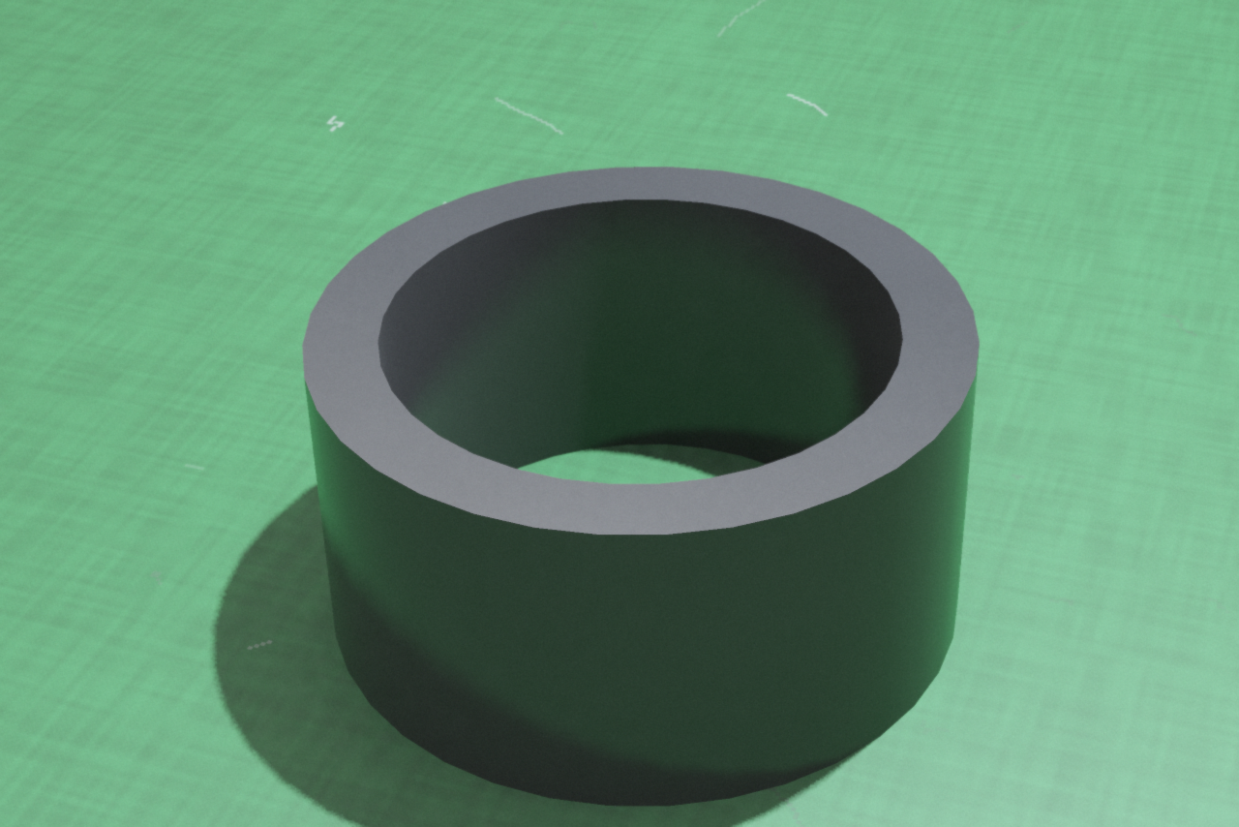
I want to know how far the surface at (x=700, y=706) is from the camera.
(A) 15cm (B) 7cm (C) 4cm (D) 30cm

D

I'd like the distance from the camera to the surface at (x=958, y=267).
(A) 60cm (B) 31cm (C) 85cm (D) 43cm

D

please estimate depth for the surface at (x=455, y=230)
(A) 35cm (B) 24cm

A

Depth of the surface at (x=670, y=621) from the viewer?
(A) 44cm (B) 96cm (C) 64cm (D) 29cm

D

